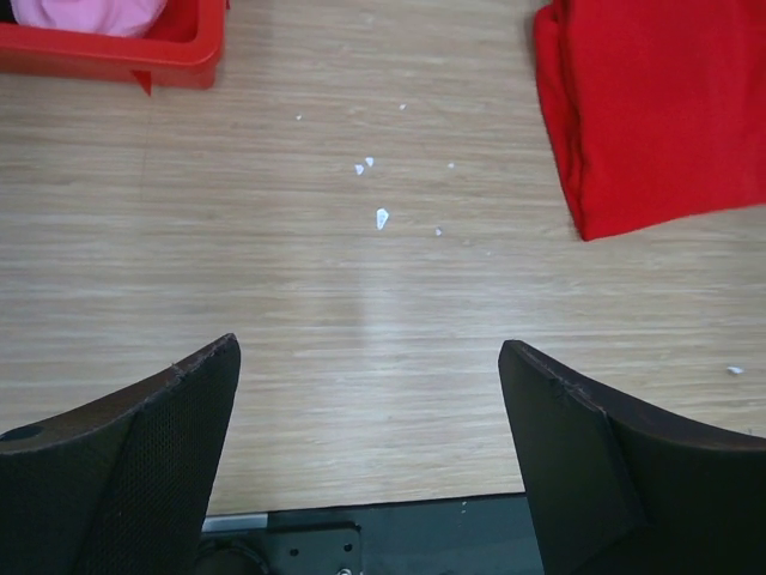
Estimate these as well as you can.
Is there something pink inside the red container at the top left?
Yes, there is
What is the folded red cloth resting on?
The wood-grain tabletop
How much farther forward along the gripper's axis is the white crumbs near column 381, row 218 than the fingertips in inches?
About 7.7 in.
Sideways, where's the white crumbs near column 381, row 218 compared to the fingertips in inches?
0.1 in right.
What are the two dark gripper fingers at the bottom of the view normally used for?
Grasping and holding objects
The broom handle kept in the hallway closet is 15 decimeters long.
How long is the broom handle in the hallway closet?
The broom handle is 15 decimeters long.
